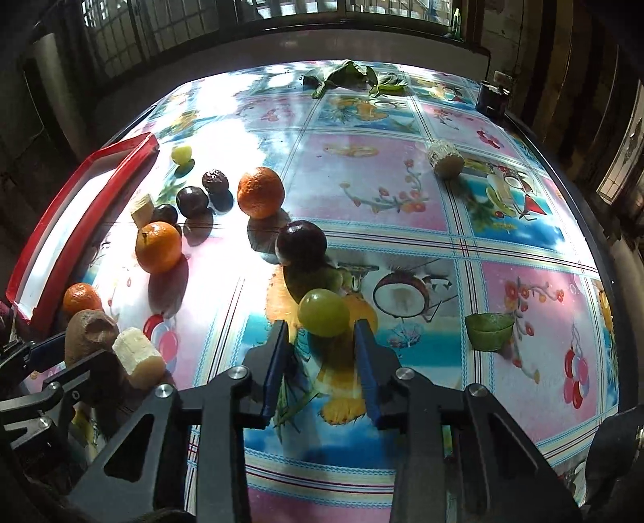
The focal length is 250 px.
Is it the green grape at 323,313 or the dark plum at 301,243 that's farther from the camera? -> the dark plum
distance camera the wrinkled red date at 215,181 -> 18.2 centimetres
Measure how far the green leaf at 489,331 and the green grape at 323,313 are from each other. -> 9.9 centimetres
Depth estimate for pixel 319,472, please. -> 8.6 centimetres
